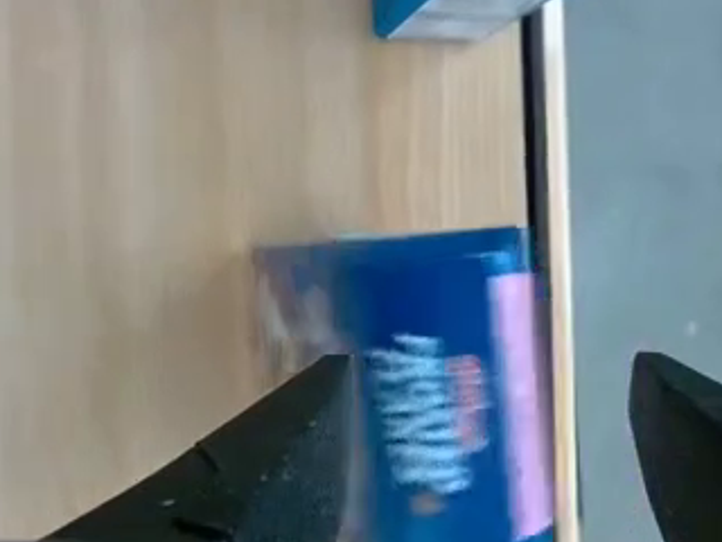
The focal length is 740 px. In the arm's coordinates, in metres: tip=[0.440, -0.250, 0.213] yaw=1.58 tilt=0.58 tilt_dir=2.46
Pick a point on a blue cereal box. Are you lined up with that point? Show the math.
Blue cereal box: pixel (434, 409)
Spot straight below the gripper: (420, 378)
Error right in the picture ≈ 0.003 m
Error up in the picture ≈ -0.006 m
Picture right, in the arm's axes = (cos(yaw), sin(yaw)) = (cos(1.58), sin(1.58)) = (-0.009, 1.000)
Picture up, in the arm's axes = (-sin(yaw), cos(yaw)) = (-1.000, -0.009)
Move = error right × picture right + error up × picture up = 0.003 × (-0.009, 1.000) + (-0.006) × (-1.000, -0.009) = (0.006, 0.003) m
Target = tip + move = (0.440, -0.250) + (0.006, 0.003) = (0.446, -0.247) m
Distance to move = √(0.006² + 0.003²) = 0.007 m
Lined up (within 0.02 m)? 0.007 < 0.02, so yes
